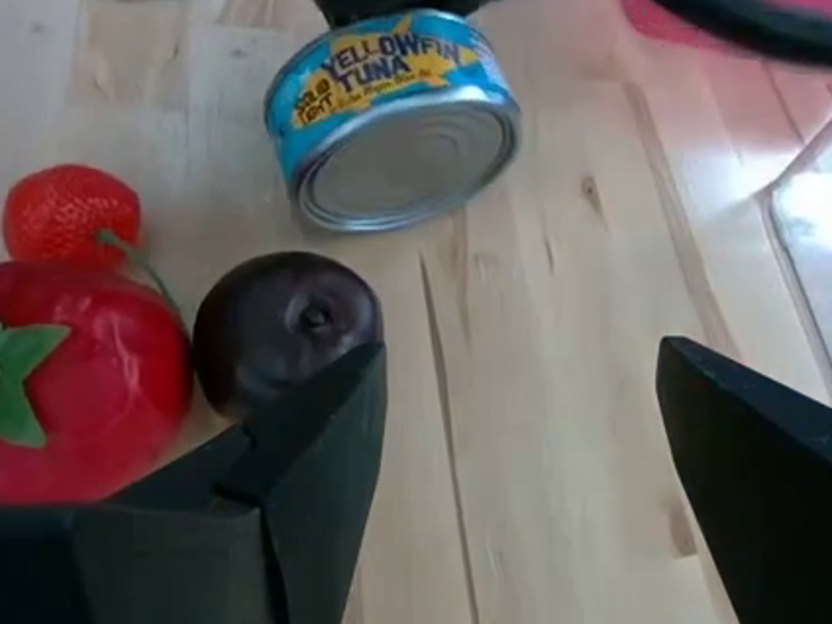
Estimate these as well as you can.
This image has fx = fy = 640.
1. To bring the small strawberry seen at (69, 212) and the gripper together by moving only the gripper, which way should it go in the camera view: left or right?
left
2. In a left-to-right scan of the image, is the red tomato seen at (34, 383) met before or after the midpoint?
before
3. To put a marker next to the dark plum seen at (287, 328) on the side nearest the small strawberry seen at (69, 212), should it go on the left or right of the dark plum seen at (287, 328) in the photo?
left
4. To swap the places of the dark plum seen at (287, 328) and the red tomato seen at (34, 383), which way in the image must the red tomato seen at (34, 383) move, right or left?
right
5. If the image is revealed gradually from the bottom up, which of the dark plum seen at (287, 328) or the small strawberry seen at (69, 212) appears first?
the dark plum
